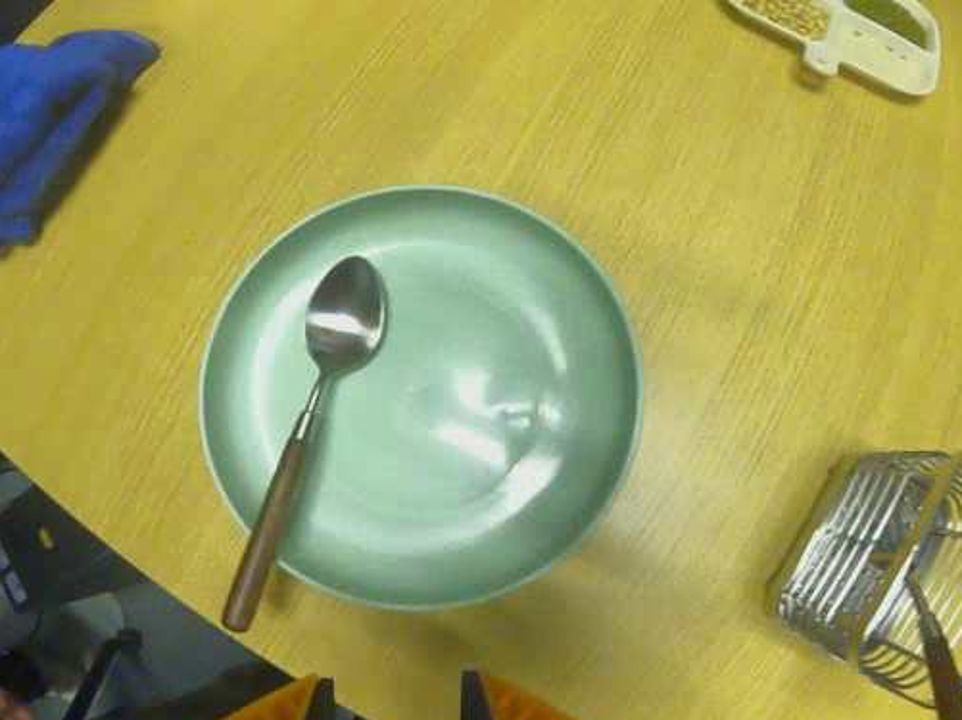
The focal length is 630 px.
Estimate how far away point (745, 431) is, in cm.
26.7
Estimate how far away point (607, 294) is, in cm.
26.3
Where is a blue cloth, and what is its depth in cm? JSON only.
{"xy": [14, 139], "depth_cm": 28.7}
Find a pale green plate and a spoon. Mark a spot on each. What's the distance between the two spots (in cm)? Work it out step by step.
Pale green plate: pixel (513, 492), depth ≈ 28.3 cm
Spoon: pixel (306, 425), depth ≈ 29.0 cm
Offset in the image plane ≈ 10.2 cm
Depth offset = 29.0 - 28.3 = 0.7 cm
Straight-line distance = sqrt(offset in the image plane^2 + depth offset^2) = sqrt(10.2^2 + 0.7^2) = 10.2 cm
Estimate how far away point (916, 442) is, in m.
0.245
